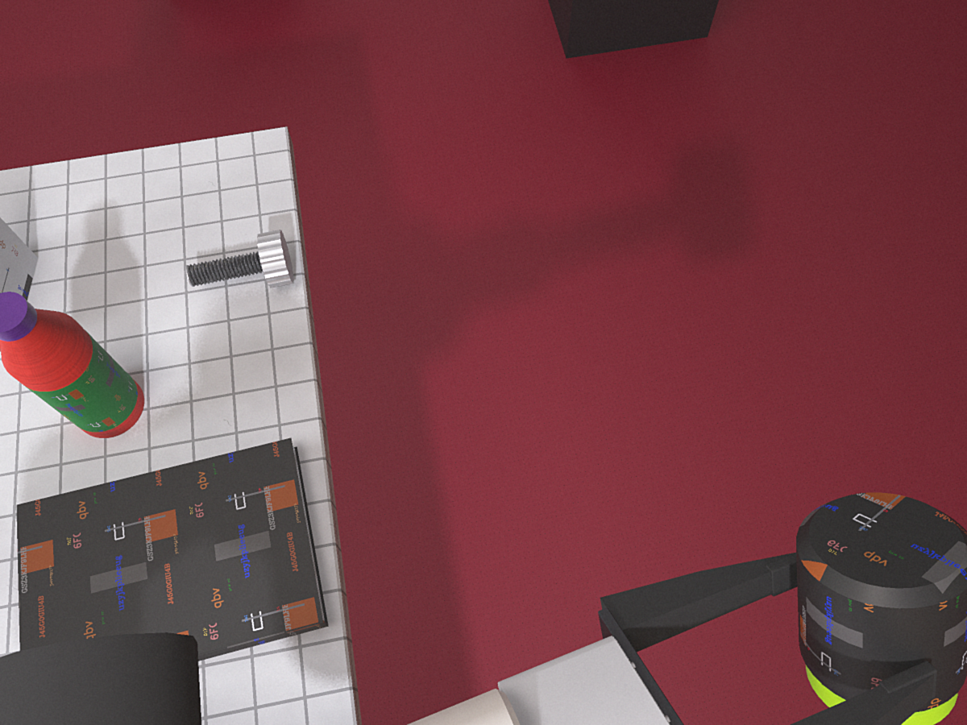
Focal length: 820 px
- Where along the depth axis is the bottle at (67,368), counting from the camera? Give it in inches. Use a full sentence.
- The distance from the camera to the bottle at (67,368) is 22.5 inches.
- Please tell me the depth of the jar at (881,597) as seen from the camera. Give it in inches. Use a full sentence.
- The depth of the jar at (881,597) is 14.4 inches.
- What depth would a depth sensor at the camera report for the book at (175,556)? Give it in inches. Use a full sentence.
- The book at (175,556) lies at roughly 24.0 inches from the camera.
